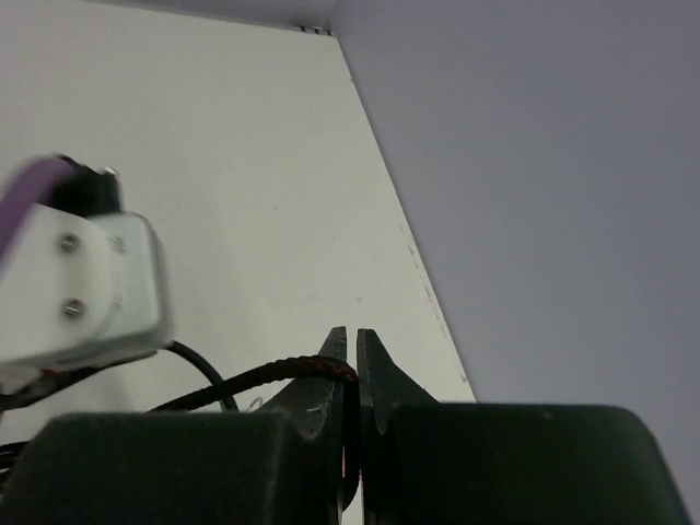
Question: Depth of the spot at pixel <644, 246> from the viewer? Reply in plain English.
Answer: The camera is separated from the spot at pixel <644, 246> by 49.8 cm.

Question: How far is the spot at pixel <644, 246> to the spot at pixel <365, 305>? Reply in plain English.
Answer: From the spot at pixel <644, 246> to the spot at pixel <365, 305> it is 36.4 cm.

Question: Of the two, the spot at pixel <597, 350> and the spot at pixel <132, 265>, which one is farther back? Reply in plain English.
Answer: From the camera's viewpoint, the farther of the spot at pixel <597, 350> and the spot at pixel <132, 265> is the spot at pixel <597, 350>.

